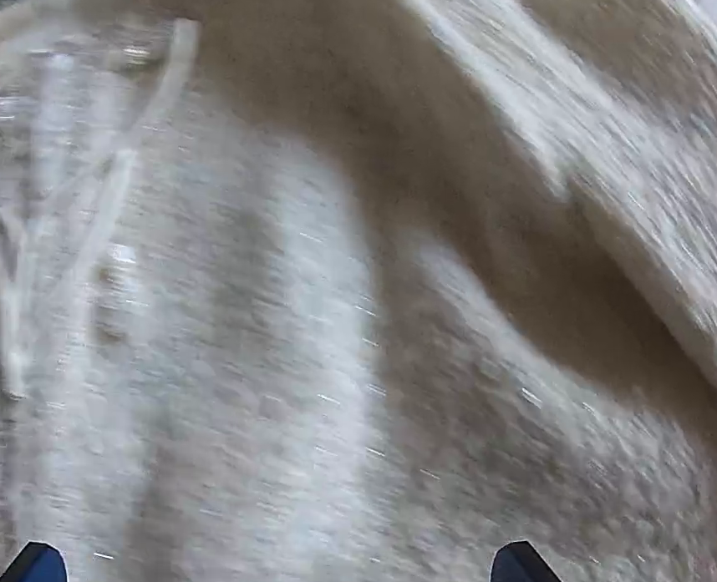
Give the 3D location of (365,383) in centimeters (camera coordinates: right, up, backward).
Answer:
(0.2, -2.5, -13.6)

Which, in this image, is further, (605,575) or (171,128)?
(171,128)

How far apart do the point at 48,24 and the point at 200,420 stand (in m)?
0.227

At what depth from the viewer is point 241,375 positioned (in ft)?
0.450

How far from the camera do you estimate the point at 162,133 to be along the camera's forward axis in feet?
0.556

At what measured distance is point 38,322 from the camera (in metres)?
0.154

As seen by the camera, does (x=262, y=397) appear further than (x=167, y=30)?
No

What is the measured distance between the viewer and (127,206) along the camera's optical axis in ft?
0.532

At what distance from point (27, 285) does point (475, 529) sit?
171 millimetres

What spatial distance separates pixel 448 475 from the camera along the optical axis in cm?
12.9

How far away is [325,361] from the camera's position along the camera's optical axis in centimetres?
13.8

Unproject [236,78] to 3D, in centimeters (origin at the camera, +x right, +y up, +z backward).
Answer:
(-4.2, 8.1, -17.5)

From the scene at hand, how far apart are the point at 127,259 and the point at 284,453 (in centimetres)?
8.2

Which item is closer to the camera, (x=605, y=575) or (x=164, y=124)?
(x=605, y=575)

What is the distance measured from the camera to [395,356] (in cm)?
13.9

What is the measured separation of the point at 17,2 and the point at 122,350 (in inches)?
9.73

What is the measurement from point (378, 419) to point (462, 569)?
1.85 inches

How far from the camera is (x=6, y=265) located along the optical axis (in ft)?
0.539

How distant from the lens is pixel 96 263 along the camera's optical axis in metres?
0.157

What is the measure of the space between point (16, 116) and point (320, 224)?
158mm

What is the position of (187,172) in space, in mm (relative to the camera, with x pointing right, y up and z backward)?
(-55, 41, -162)
